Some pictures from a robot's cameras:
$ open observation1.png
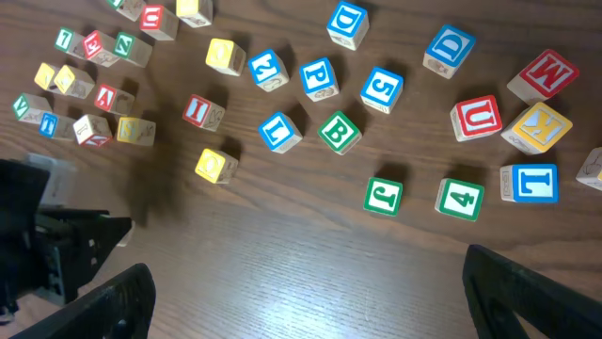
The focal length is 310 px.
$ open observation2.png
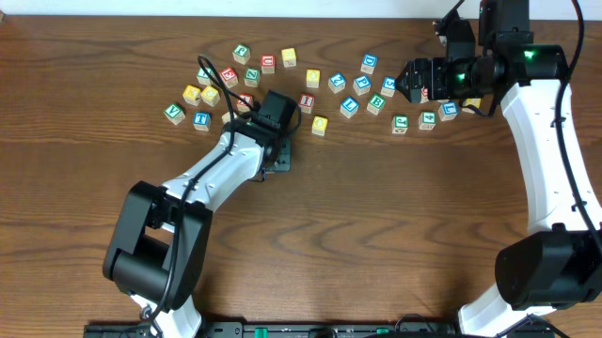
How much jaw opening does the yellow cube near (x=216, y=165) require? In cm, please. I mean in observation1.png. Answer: 4.0 cm
